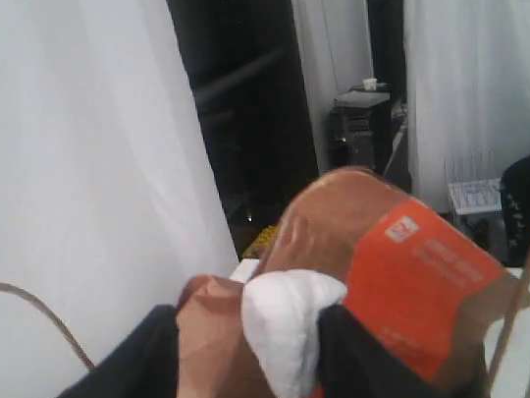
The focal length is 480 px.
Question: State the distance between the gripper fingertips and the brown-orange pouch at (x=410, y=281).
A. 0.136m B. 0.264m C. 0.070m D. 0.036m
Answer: C

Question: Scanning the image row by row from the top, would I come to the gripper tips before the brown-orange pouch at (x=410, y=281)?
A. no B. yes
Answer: A

